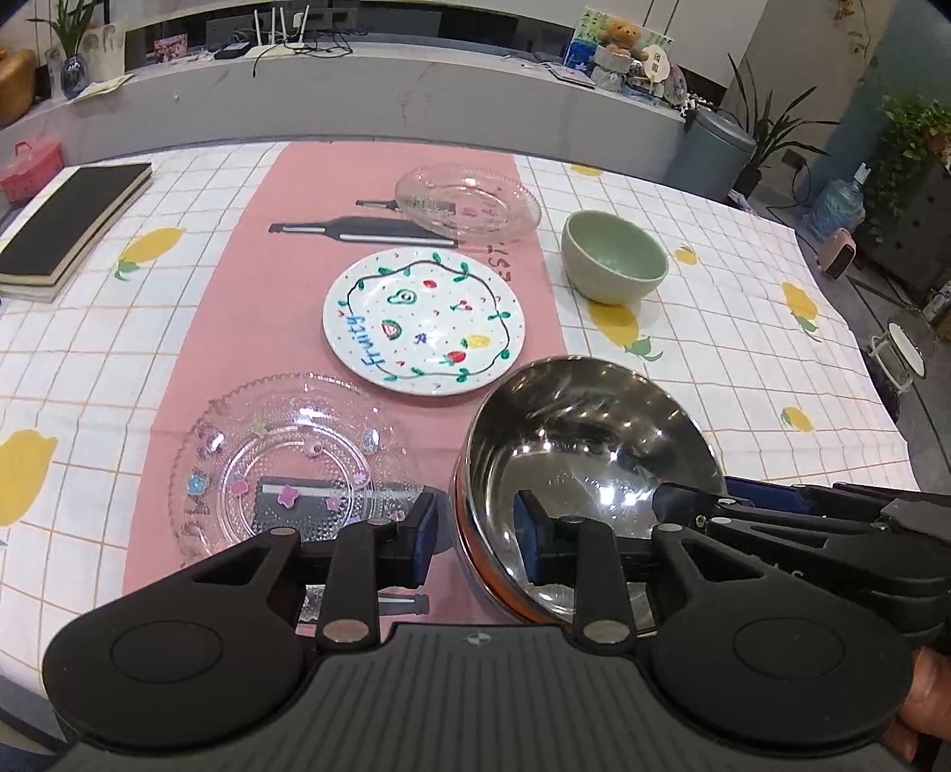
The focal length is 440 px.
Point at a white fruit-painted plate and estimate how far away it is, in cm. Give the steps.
Pixel: (425, 321)
Endpoints: (322, 316), (525, 327)
Apparent size = √((525 − 322)² + (327 − 316)²) = 203 px
Physical size ≈ 15.2 cm
Depth = focal length × physical size ÷ apparent size = 440 × 15.2 ÷ 203 = 32.9 cm
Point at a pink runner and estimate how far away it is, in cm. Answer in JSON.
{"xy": [238, 333], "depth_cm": 29.5}
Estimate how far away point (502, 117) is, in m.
1.327
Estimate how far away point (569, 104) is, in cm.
129.3
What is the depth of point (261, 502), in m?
0.231
